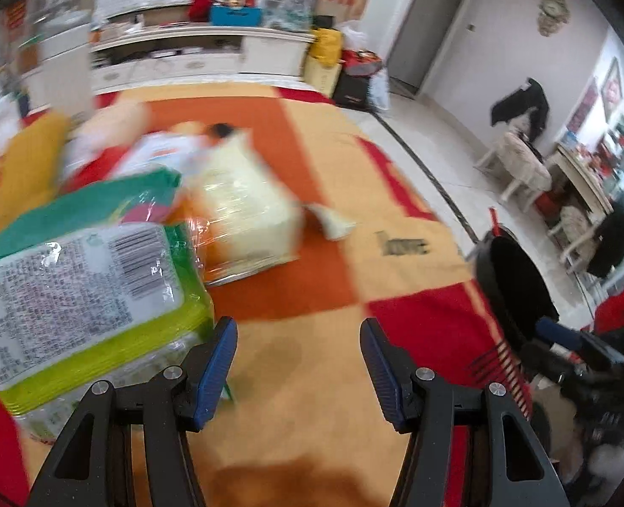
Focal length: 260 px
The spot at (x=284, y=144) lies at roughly 27 centimetres from the camera.
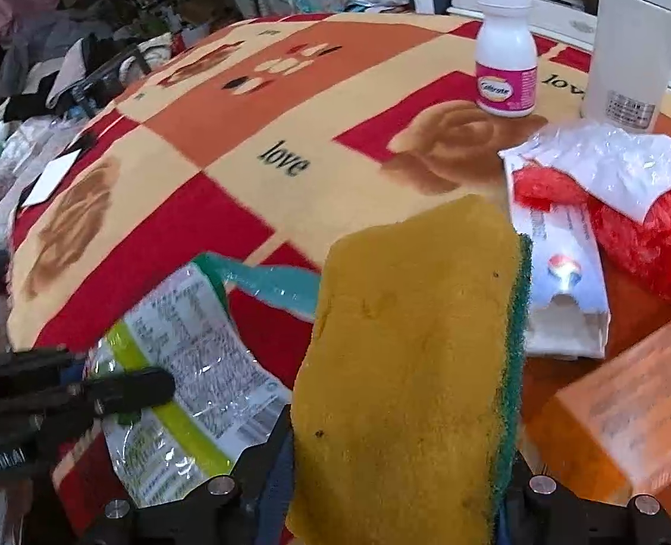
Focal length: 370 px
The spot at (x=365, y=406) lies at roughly 8 centimetres from the camera.
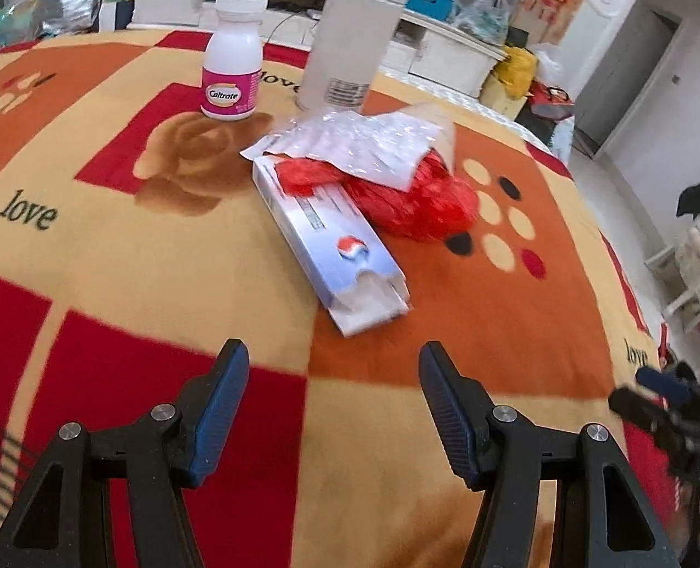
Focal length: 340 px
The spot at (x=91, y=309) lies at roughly 13 centimetres from the camera.
